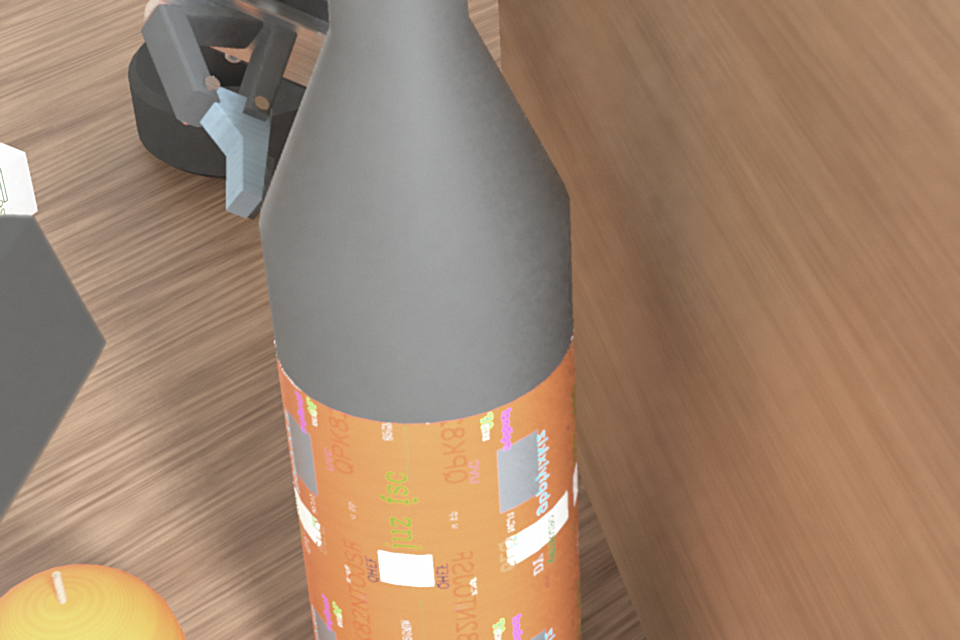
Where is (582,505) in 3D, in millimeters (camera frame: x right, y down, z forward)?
(35, 62, 678)

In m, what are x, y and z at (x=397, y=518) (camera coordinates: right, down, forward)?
(-0.021, 0.049, 0.501)

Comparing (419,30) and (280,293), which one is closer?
(419,30)

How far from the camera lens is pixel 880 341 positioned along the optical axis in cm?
37.4

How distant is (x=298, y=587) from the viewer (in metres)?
0.653

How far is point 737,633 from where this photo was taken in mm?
515

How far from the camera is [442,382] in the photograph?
0.475m

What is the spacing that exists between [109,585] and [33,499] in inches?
5.00

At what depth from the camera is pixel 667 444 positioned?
55.5cm

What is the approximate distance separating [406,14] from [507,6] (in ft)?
0.778

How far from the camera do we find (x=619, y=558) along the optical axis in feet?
2.125

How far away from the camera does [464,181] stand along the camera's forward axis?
0.456 meters

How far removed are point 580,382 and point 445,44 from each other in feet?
0.757

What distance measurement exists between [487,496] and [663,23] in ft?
0.405

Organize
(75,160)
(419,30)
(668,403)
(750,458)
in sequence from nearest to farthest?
(419,30) < (750,458) < (668,403) < (75,160)

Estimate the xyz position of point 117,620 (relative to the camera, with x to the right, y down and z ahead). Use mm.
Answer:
(-102, 85, 567)

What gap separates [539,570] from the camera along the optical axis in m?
0.526

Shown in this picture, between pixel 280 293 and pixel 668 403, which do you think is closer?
pixel 280 293

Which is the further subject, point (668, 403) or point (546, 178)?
point (668, 403)

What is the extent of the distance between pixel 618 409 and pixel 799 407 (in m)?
0.182

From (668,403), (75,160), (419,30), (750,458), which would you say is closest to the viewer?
(419,30)

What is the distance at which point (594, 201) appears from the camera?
23.36 inches

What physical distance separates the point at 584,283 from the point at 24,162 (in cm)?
29.7
